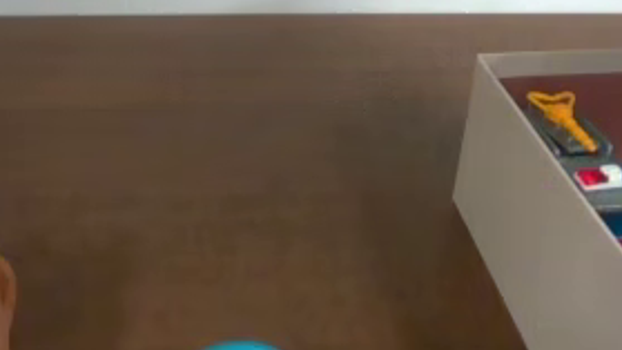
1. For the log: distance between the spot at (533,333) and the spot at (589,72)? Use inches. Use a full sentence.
The segment joining the spot at (533,333) and the spot at (589,72) has a length of 5 inches.
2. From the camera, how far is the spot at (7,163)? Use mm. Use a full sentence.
The spot at (7,163) lies at roughly 424 millimetres from the camera.
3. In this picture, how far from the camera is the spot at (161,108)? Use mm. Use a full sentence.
The spot at (161,108) lies at roughly 482 millimetres from the camera.
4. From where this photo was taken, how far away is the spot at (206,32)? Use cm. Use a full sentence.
Measured from the camera, the spot at (206,32) is 58 centimetres away.
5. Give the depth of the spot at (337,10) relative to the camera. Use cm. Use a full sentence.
From the lens, the spot at (337,10) is about 62 centimetres away.
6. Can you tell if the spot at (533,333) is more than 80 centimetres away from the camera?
No.
